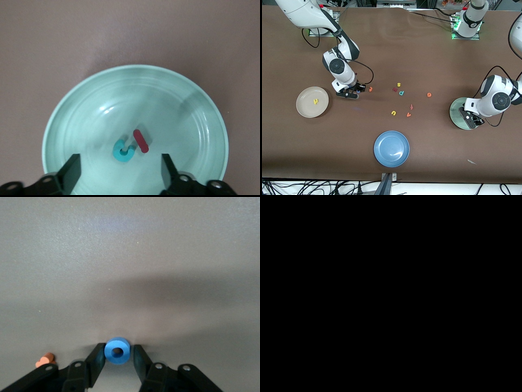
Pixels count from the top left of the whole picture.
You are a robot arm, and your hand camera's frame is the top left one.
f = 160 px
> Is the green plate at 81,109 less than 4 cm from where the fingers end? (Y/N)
N
